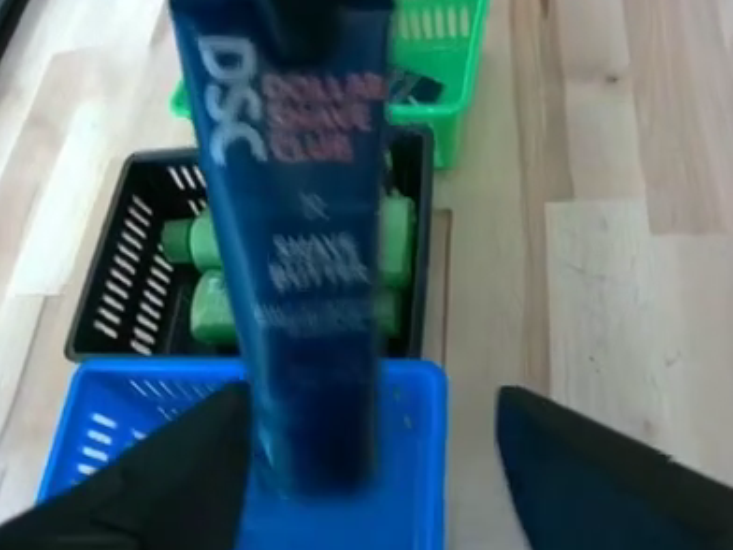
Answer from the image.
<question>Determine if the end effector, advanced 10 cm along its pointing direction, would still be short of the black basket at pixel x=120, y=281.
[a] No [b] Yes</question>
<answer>b</answer>
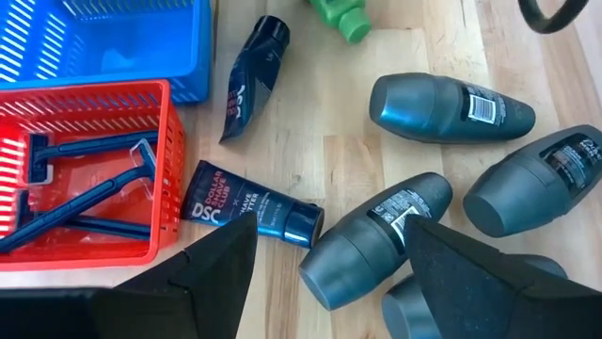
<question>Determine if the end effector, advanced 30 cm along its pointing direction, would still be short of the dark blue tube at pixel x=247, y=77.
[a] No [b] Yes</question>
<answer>a</answer>
